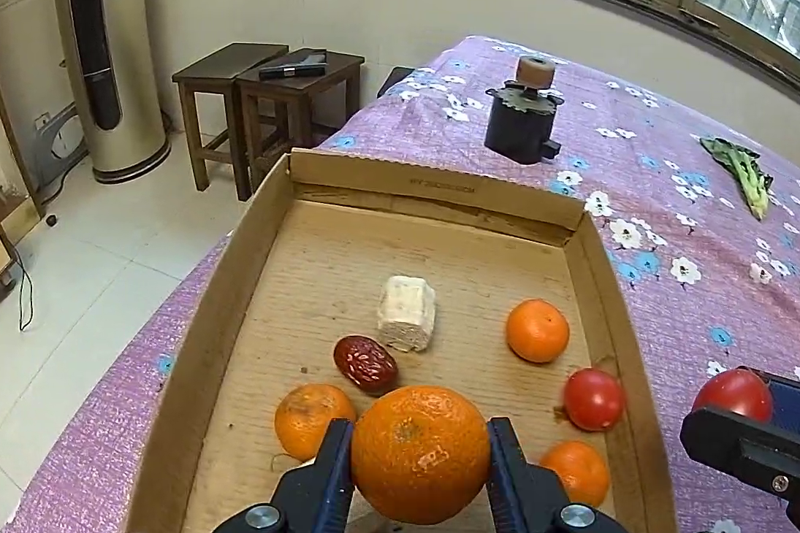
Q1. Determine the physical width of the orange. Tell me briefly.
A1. Probably around 34 mm.

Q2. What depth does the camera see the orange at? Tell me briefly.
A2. It's about 100 mm away.

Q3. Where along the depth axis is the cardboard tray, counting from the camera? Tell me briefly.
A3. 278 mm from the camera.

